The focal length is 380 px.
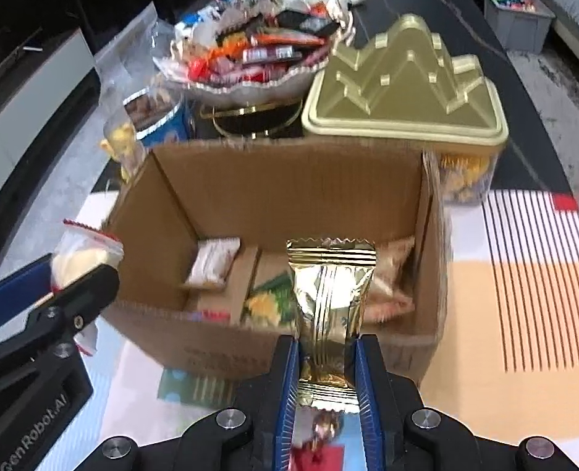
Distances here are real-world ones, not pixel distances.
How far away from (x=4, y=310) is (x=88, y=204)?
433 mm

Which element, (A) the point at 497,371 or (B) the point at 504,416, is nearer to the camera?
(B) the point at 504,416

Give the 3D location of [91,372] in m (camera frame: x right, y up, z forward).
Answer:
(-0.223, -0.148, 0.363)

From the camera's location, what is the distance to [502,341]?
1.005ft

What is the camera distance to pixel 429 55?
307 millimetres

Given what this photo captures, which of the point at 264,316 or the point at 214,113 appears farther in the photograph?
the point at 214,113

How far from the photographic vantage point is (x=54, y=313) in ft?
0.393

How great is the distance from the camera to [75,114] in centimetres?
149.9

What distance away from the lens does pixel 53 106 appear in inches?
50.89

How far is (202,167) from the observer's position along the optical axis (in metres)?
0.319

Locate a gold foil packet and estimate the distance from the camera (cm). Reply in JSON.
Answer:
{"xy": [330, 306], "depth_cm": 11.5}

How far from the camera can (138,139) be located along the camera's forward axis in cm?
35.6

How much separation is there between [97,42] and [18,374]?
189.3 cm

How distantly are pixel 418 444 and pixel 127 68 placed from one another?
61.0 cm

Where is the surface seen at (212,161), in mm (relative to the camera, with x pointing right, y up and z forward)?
(-65, 62, 312)

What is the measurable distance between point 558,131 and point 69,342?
53.17 inches

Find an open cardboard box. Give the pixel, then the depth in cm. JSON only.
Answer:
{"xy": [284, 183], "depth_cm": 31.6}

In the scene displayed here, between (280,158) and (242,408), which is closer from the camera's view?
(242,408)

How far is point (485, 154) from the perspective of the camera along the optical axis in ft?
1.089
